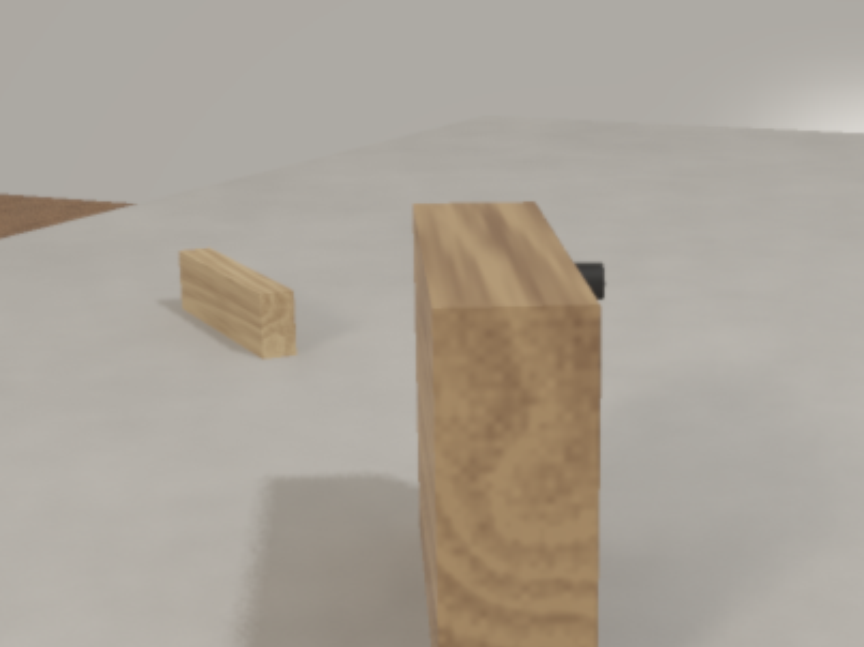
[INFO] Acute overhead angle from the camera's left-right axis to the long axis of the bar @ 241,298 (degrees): 64
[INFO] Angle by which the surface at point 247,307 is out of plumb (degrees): 0
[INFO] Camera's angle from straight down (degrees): 77
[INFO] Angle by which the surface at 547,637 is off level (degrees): 90
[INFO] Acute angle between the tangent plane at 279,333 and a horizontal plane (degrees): 90
